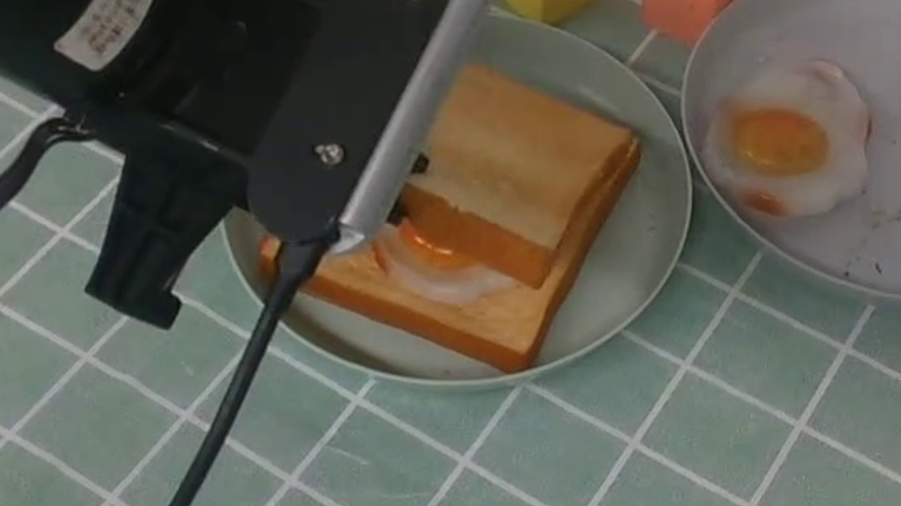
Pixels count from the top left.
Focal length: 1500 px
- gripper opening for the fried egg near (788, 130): 0.067 m
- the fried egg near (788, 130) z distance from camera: 0.623 m
